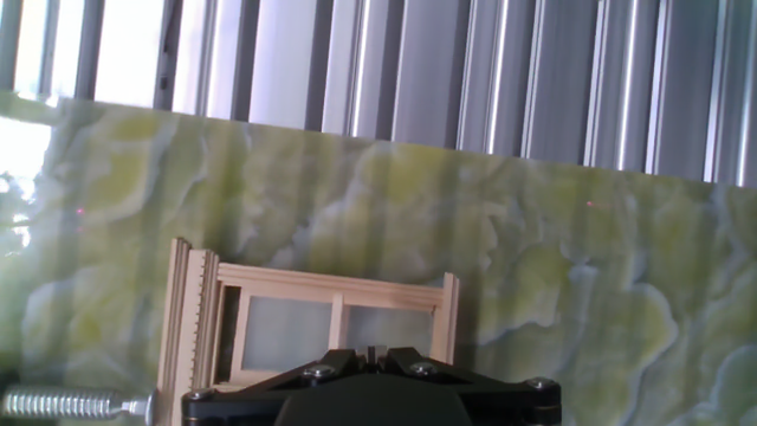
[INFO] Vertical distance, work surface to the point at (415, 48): 0.0 cm
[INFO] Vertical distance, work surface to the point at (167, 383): 2.1 cm
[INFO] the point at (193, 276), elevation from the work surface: 2.1 cm
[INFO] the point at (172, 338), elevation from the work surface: 2.1 cm
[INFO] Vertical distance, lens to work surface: 29.8 cm
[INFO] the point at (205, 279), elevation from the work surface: 1.9 cm
